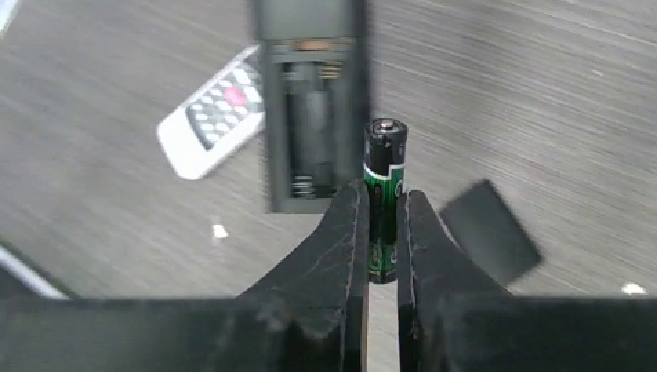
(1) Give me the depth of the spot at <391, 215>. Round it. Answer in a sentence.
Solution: Relative to the camera, the spot at <391, 215> sits at a depth of 5 inches.
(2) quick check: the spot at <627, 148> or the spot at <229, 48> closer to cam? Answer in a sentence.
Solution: In this photo, of the spot at <627, 148> and the spot at <229, 48>, the one closer to the camera is the spot at <627, 148>.
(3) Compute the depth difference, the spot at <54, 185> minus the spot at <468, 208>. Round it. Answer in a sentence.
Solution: How much farther the spot at <54, 185> is than the spot at <468, 208> from the camera: 6 inches.
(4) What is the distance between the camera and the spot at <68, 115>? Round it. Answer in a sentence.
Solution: Relative to the camera, the spot at <68, 115> sits at a depth of 21 inches.
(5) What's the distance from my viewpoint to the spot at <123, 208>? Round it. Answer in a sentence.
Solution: The spot at <123, 208> has a depth from the camera of 19 inches.
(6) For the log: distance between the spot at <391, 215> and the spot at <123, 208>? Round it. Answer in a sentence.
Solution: The 3D distance between the spot at <391, 215> and the spot at <123, 208> comes to 16 inches.
